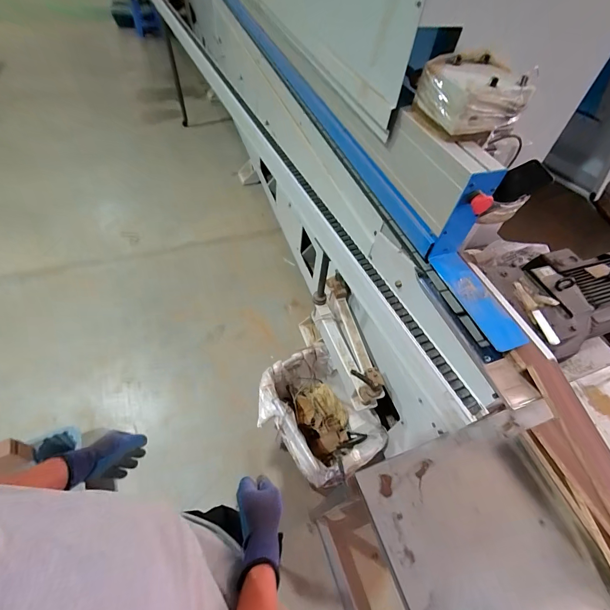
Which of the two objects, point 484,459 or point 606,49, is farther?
point 606,49

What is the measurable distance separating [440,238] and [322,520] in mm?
1138

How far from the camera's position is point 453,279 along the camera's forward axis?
74.2 centimetres

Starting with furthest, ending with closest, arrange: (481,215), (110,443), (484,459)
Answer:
(481,215)
(484,459)
(110,443)

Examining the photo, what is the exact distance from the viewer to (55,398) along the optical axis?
4.956ft

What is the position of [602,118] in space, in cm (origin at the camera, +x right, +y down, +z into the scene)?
(109.3, -68.7, 118.0)

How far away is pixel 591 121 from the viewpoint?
1.217 metres

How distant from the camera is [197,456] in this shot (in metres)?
1.304

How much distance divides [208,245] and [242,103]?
1.034 m

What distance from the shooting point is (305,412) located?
54.38 inches

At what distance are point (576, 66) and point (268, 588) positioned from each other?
132.2cm

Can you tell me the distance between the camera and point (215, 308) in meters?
1.827

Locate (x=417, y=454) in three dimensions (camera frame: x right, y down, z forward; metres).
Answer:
(0.224, 0.300, 0.643)

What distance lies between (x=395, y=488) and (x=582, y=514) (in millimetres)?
350

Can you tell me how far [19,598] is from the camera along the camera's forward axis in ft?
0.510

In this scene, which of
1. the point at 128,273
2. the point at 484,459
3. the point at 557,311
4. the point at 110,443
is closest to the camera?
the point at 110,443

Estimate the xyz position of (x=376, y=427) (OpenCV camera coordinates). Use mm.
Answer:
(275, 472, 1243)

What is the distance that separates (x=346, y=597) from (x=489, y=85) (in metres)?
1.508

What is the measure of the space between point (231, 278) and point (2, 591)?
1855 millimetres

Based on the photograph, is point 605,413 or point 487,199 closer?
point 487,199

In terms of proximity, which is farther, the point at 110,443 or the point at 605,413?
the point at 605,413

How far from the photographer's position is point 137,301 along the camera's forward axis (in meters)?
1.851

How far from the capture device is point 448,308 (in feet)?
2.435
